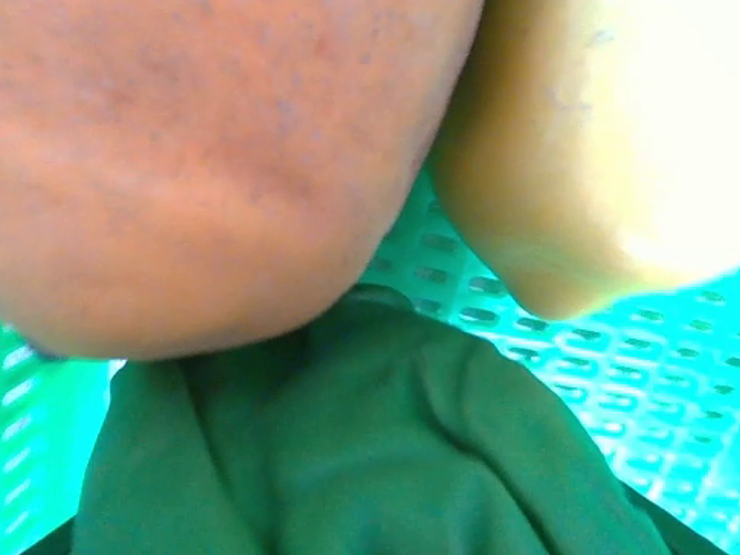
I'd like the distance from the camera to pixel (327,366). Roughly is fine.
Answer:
8 centimeters.
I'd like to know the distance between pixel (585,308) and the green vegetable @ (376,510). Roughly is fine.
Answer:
4 centimeters.
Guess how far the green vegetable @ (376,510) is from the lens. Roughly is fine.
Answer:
7 centimeters.
